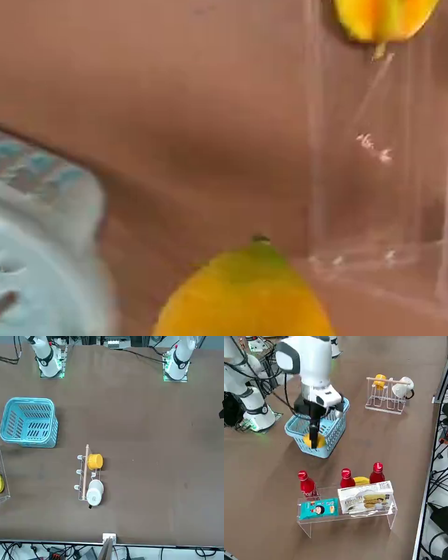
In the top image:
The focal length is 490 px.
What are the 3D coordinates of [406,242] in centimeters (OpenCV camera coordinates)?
(14.7, 6.0, 37.9)

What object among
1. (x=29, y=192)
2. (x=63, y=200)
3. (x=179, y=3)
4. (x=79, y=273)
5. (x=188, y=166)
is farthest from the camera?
(x=188, y=166)

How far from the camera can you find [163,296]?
385 millimetres

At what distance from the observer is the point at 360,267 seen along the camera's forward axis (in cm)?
38.4

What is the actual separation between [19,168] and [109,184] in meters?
0.09

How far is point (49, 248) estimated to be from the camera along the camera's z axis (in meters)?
0.18

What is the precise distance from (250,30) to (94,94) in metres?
0.11

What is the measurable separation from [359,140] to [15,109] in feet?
0.79

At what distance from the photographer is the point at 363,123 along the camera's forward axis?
1.165 ft

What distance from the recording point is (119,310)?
387 millimetres

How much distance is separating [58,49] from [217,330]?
0.27m

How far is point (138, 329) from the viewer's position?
392mm

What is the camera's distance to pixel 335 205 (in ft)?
1.22

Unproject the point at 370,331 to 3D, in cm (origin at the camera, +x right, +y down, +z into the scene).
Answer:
(12.5, 14.0, 40.0)

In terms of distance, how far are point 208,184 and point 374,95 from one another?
13.7 centimetres

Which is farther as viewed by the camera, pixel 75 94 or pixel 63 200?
pixel 75 94

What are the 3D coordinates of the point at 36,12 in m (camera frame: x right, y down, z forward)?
(-0.118, -0.098, 0.333)

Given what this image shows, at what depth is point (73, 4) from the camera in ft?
1.09

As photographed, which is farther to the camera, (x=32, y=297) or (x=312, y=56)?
(x=32, y=297)

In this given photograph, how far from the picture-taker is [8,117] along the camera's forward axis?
13.73 inches

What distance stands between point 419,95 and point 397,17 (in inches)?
3.46

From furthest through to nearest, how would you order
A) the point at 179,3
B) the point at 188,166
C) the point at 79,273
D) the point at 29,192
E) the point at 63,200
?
the point at 188,166 → the point at 179,3 → the point at 63,200 → the point at 29,192 → the point at 79,273

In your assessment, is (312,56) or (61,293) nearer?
(61,293)
